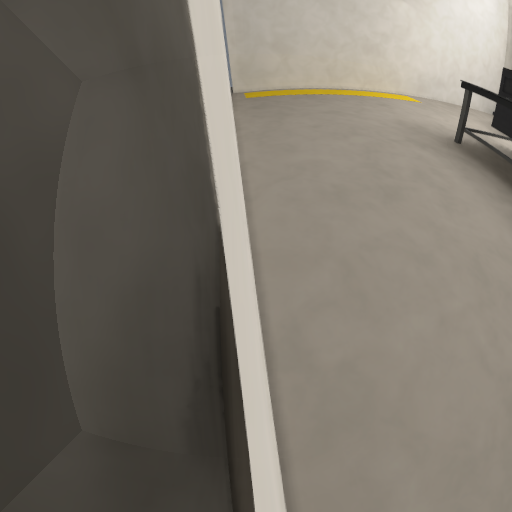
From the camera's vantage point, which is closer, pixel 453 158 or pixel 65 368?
pixel 65 368

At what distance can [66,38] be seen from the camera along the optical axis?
0.135 metres

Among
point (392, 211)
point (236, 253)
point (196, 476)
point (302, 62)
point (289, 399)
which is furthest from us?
point (302, 62)

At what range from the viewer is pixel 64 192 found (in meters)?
0.173

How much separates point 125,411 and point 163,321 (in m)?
0.180

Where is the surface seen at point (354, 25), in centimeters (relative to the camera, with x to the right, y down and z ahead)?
(198.3, -464.0, 344.2)

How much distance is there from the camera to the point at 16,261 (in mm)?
116

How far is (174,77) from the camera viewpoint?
578 mm

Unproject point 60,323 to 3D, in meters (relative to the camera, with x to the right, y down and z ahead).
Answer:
(-0.149, 0.051, 0.152)

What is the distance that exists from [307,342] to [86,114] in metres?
0.875

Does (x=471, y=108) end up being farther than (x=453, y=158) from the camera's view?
Yes

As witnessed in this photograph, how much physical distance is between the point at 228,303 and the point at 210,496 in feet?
2.345

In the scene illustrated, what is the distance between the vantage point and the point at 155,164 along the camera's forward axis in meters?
0.423

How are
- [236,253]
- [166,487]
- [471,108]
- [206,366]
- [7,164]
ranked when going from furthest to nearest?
[471,108], [206,366], [166,487], [7,164], [236,253]

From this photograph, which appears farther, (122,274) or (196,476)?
(196,476)

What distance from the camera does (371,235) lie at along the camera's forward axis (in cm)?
121.5

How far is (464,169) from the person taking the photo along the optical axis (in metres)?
1.751

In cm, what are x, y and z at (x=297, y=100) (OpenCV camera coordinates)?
(65.5, -245.3, 352.5)

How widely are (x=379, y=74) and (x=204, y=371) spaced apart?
246.92 inches

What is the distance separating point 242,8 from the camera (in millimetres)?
3191

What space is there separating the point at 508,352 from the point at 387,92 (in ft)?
19.524

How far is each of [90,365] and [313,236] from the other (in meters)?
1.162

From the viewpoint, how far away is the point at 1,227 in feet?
0.339
